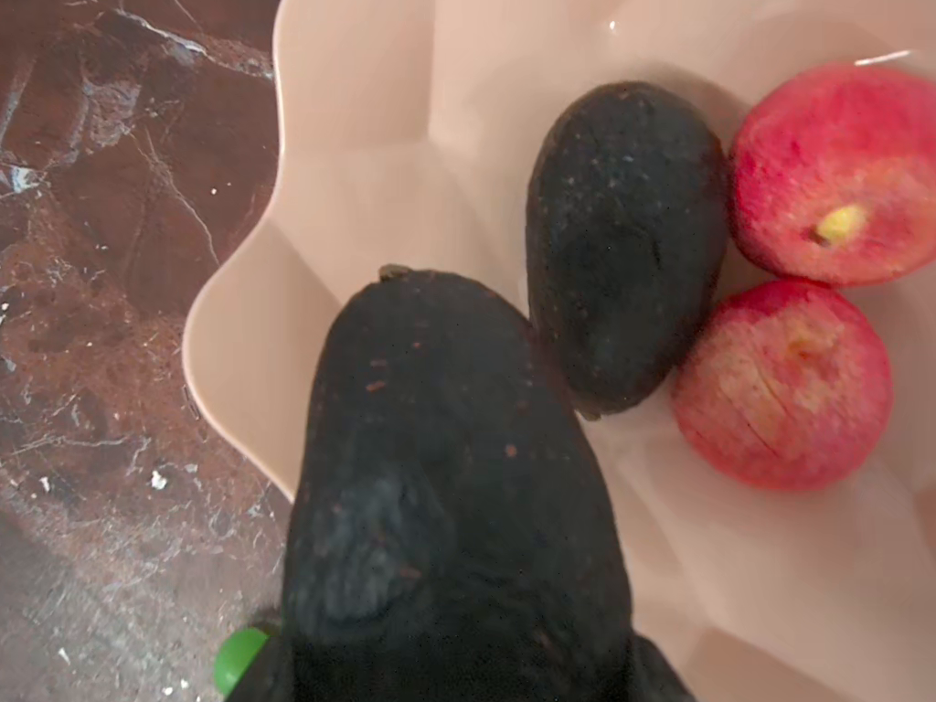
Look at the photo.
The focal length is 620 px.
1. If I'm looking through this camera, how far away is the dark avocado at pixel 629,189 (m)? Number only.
0.164
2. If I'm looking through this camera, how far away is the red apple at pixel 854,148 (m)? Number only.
0.147
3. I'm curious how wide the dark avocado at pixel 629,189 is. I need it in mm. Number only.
53
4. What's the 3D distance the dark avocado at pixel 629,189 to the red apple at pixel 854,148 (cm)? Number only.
5.2
